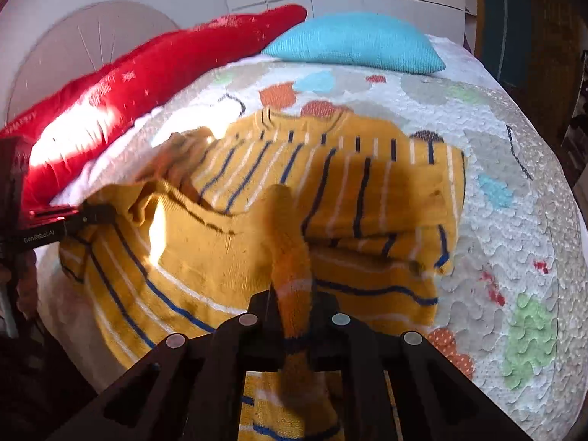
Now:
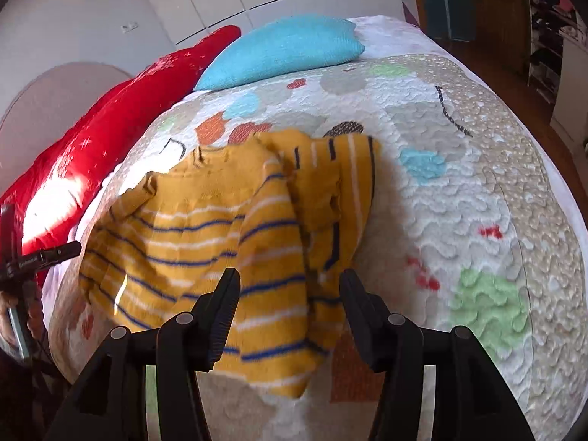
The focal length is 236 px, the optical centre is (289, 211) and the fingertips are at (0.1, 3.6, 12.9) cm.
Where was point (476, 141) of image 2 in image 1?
[534, 186]
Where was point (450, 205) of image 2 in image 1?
[515, 234]
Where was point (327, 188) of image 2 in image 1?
[430, 187]
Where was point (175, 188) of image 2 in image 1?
[239, 143]
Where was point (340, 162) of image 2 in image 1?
[438, 166]
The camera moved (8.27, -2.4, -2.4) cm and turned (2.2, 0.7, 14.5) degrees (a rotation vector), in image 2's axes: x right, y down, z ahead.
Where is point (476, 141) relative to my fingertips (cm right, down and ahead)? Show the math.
In image 1: (534, 186)
Lens distortion: too large to triangulate
Depth ≈ 21.0 cm
Right of the camera ≈ 22.8 cm
Down from the camera ≈ -8.4 cm
From the fingertips = (right, down, depth) - fingertips = (22.8, -8.4, 21.0) - (0.1, 3.6, 12.9) = (22.7, -12.0, 8.1) cm
Between the fingers? no
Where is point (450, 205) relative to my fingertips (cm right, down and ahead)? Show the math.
In image 1: (515, 234)
Lens distortion: too large to triangulate
Depth ≈ 18.6 cm
Right of the camera ≈ 15.4 cm
Down from the camera ≈ -0.5 cm
From the fingertips = (right, down, depth) - fingertips = (15.4, -0.5, 18.6) - (0.1, 3.6, 12.9) = (15.3, -4.1, 5.7) cm
Between the fingers? no
